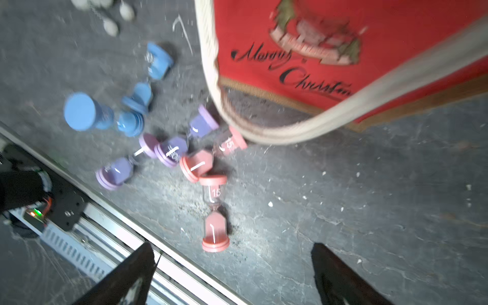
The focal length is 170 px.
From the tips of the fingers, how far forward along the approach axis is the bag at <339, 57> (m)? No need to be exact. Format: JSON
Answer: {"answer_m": 0.12}
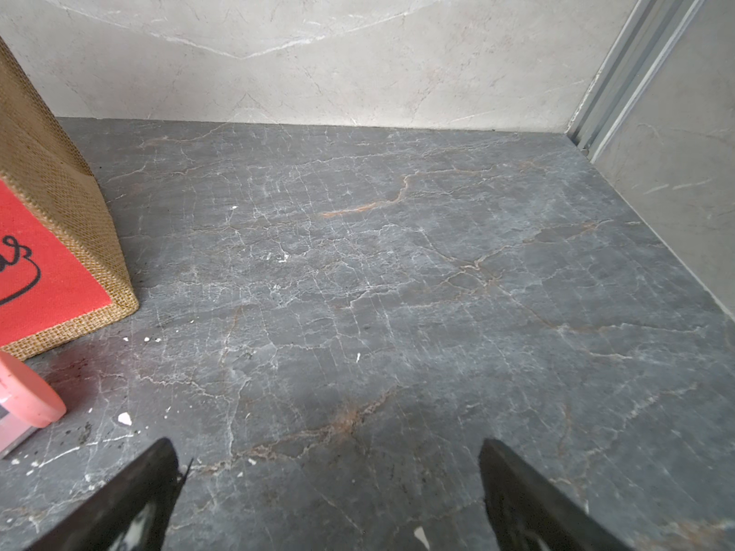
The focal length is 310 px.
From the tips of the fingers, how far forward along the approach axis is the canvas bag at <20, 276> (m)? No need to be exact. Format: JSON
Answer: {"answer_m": 0.09}
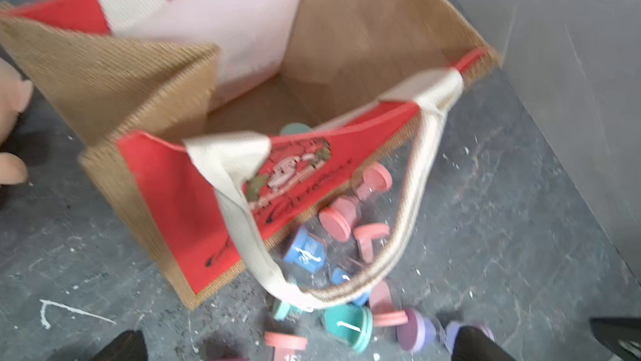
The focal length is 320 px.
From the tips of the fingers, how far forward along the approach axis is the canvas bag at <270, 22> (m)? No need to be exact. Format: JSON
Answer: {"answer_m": 0.28}
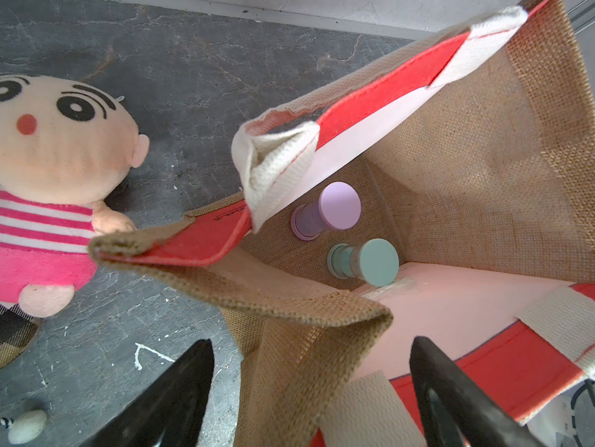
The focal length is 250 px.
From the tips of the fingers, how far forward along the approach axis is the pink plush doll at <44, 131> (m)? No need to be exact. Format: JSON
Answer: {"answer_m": 0.13}
